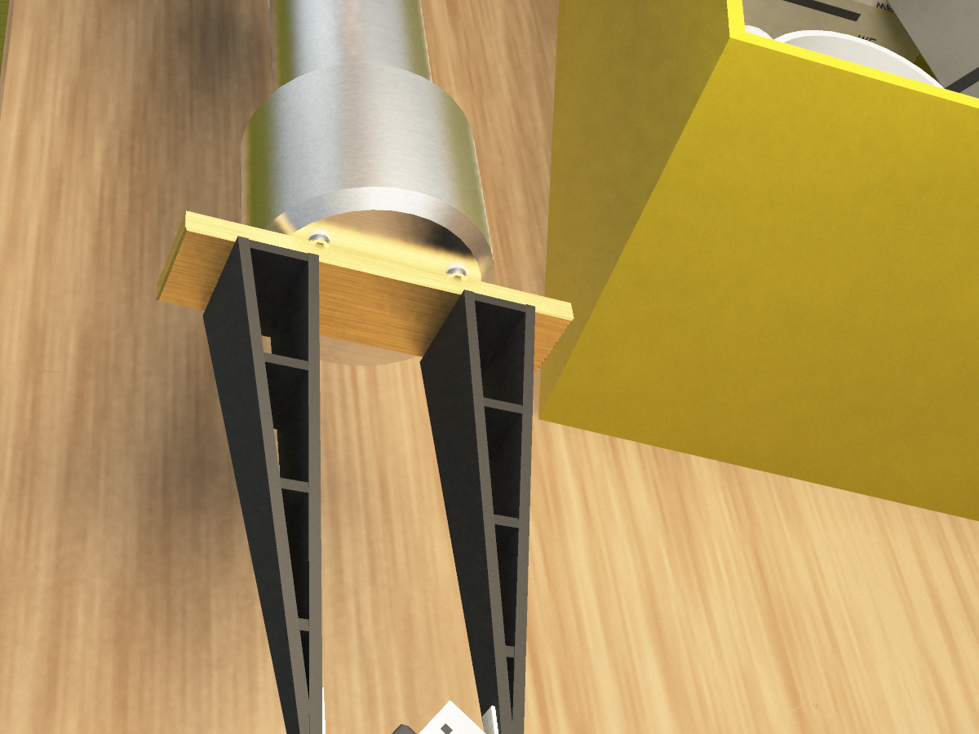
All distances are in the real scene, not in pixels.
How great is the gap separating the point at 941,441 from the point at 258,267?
285mm

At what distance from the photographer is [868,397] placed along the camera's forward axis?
48.8 cm

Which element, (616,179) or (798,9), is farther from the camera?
(798,9)

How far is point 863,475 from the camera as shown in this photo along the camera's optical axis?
1.704 ft

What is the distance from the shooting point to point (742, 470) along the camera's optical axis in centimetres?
51.9

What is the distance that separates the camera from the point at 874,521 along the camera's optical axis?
521 mm

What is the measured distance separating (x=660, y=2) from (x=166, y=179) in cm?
19.2

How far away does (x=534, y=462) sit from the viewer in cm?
49.4

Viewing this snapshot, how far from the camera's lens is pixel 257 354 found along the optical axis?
0.29 m

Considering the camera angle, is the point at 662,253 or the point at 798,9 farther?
the point at 798,9

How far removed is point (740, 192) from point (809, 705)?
0.17 metres

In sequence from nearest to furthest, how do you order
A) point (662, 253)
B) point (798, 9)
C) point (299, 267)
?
point (299, 267)
point (662, 253)
point (798, 9)

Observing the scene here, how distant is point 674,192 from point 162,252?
190 mm

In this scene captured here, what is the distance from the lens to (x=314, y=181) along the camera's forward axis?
321 millimetres

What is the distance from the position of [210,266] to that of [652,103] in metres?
0.18

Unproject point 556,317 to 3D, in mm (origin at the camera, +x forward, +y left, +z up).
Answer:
(343, -16, 12)

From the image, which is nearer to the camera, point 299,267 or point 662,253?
point 299,267

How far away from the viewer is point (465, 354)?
0.32 metres

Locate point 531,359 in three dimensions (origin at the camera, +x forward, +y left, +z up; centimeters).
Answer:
(32.9, -1.0, 0.2)

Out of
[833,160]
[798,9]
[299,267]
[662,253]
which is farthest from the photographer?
[798,9]

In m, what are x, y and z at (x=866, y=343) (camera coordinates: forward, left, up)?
(0.468, -0.123, 0.008)

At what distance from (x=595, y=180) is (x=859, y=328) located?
0.349 feet

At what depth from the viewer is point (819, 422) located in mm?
499
